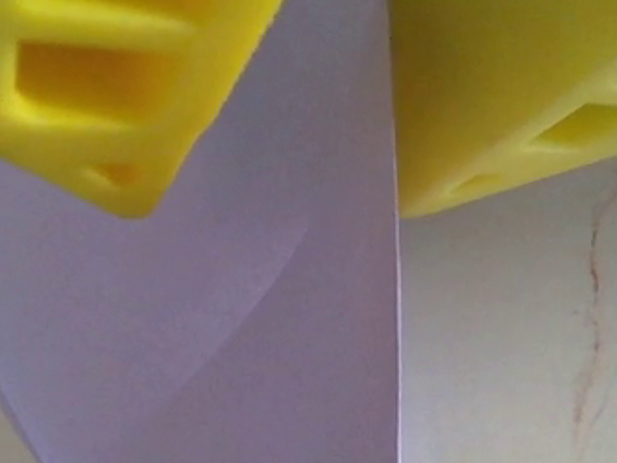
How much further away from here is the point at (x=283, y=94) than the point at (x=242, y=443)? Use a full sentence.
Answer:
The point at (x=283, y=94) is farther from the camera than the point at (x=242, y=443) by 0.9 inches.
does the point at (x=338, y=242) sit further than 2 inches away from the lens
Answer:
Yep
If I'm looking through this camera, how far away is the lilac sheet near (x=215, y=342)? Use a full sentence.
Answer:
The z-distance from the camera to the lilac sheet near (x=215, y=342) is 4.9 inches.
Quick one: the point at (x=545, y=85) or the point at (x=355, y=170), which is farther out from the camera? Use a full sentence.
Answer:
Out of the point at (x=355, y=170) and the point at (x=545, y=85), the one further from the camera is the point at (x=355, y=170).
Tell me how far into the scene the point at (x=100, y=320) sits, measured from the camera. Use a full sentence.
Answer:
Seen from the camera, the point at (x=100, y=320) lies at a depth of 5.1 inches.
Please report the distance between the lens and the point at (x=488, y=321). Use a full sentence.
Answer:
The range from the camera to the point at (x=488, y=321) is 4.7 inches.
